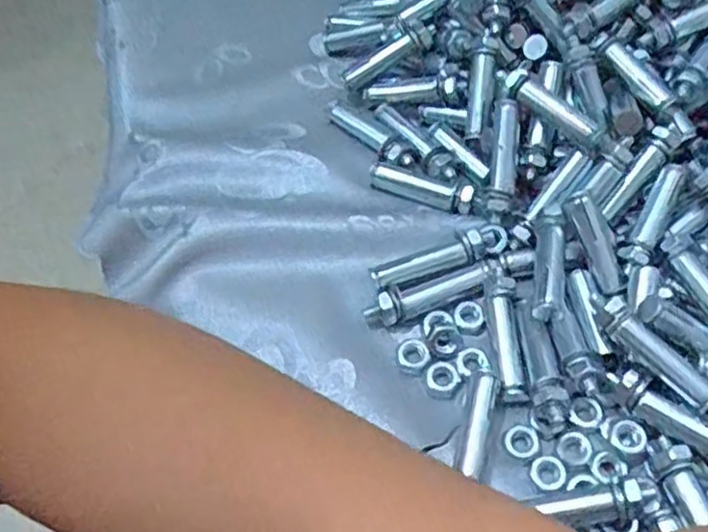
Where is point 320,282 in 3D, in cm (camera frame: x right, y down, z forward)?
(-1.4, 0.7, 30.7)

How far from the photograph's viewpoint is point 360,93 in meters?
0.361

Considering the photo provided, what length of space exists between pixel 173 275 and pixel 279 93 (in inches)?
4.69

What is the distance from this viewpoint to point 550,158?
315mm

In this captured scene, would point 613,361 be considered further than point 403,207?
No

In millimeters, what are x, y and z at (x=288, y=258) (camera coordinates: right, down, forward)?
(-28, -3, 312)

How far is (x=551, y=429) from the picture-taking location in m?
0.267

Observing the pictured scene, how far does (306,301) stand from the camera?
304 mm

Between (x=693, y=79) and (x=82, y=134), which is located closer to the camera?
(x=693, y=79)

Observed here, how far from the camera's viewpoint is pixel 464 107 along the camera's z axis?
34.6 centimetres

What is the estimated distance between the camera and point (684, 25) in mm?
318

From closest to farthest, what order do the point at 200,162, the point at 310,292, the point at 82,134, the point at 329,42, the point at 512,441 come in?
the point at 512,441 → the point at 310,292 → the point at 200,162 → the point at 329,42 → the point at 82,134

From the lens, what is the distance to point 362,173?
336 mm

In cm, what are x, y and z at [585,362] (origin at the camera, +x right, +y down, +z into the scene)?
(8.7, 3.6, 26.4)

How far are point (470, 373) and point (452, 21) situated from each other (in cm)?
18.0

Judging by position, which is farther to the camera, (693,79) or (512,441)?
(693,79)

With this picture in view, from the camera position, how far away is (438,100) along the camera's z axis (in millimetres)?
347

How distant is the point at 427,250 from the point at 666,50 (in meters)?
0.147

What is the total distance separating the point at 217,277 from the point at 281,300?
0.098ft

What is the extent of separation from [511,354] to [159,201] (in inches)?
6.86

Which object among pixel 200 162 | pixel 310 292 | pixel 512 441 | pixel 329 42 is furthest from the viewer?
pixel 329 42

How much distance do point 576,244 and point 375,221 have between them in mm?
88

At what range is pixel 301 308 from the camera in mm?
302
